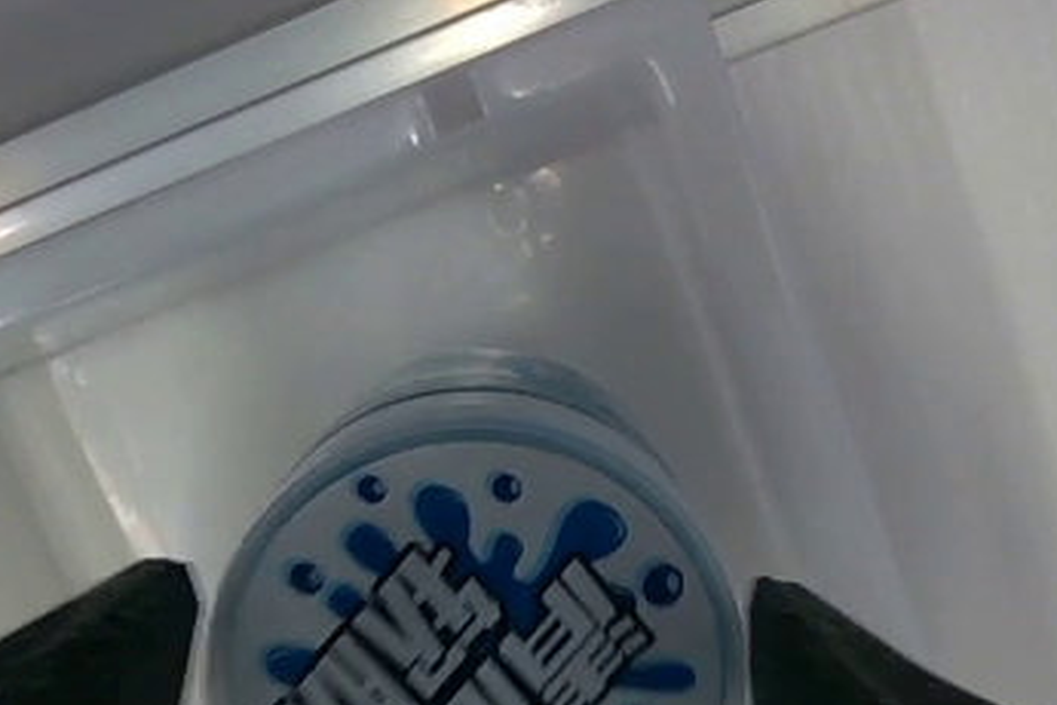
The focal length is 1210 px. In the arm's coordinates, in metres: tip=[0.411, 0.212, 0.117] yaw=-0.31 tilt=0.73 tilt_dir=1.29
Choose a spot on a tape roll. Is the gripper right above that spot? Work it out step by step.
Tape roll: at (467, 685)
Where the gripper would land: (464, 593)
Offset right in the image ~ 0.001 m
Offset up in the image ~ -0.012 m
Image right, in the arm's axes = (cos(yaw), sin(yaw)) = (cos(-0.31), sin(-0.31)) = (0.952, -0.305)
Image up, in the arm's axes = (-sin(yaw), cos(yaw)) = (0.305, 0.952)
Move = offset right * image right + offset up * image up = 0.001 * (0.952, -0.305) + (-0.012) * (0.305, 0.952) = (-0.003, -0.012) m
Goal = tip + move = (0.411, 0.212) + (-0.003, -0.012) = (0.408, 0.200) m
Length of the move = sqrt((-0.003)**2 + (-0.012)**2) = 0.012 m
Lined up (within 0.02 m)? 0.012 < 0.02, so yes
